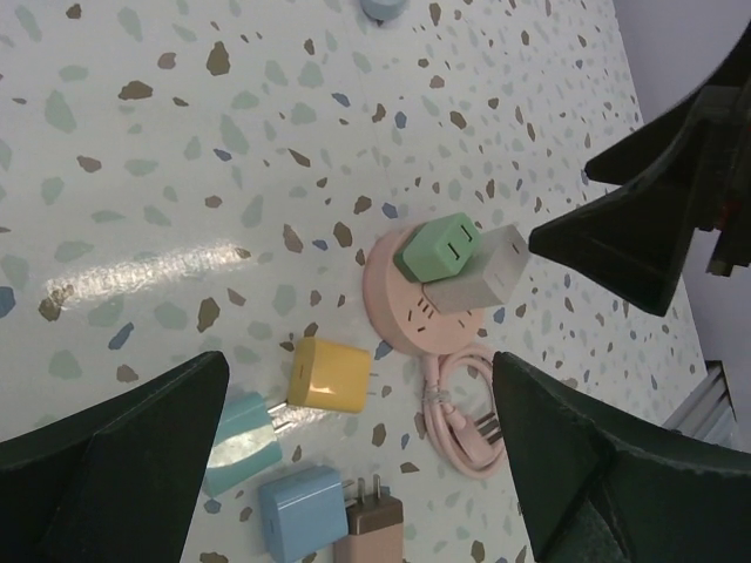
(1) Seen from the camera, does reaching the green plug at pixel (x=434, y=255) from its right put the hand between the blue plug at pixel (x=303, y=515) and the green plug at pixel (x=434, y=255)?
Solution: No
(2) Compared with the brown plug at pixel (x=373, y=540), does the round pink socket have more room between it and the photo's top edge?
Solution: No
